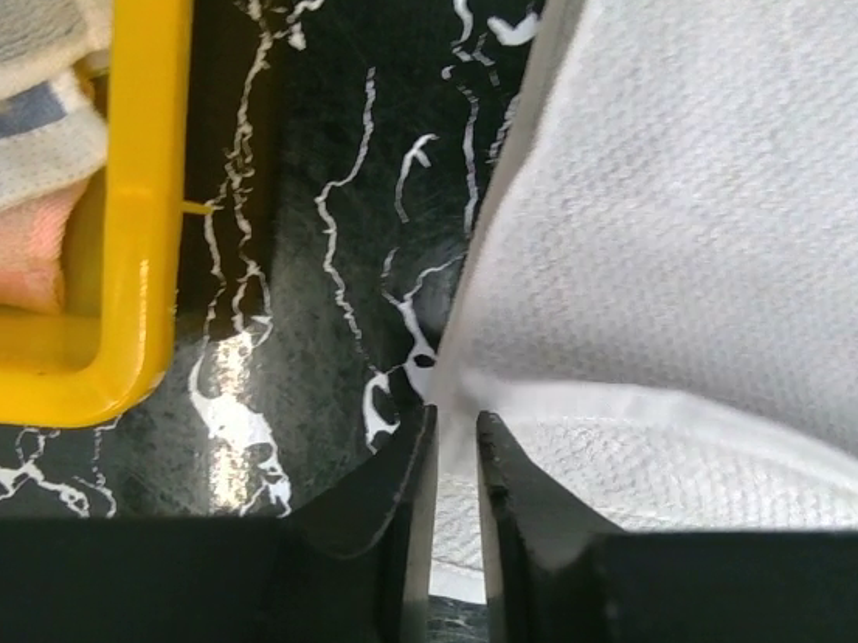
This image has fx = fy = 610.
Should the end effector go left or right so it's aligned with the yellow tray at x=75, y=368? left
Say how far the tool tip is from the pink towel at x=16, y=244. (Unit: cm) 12
How far from the camera would you say the yellow tray is, in cm? 13
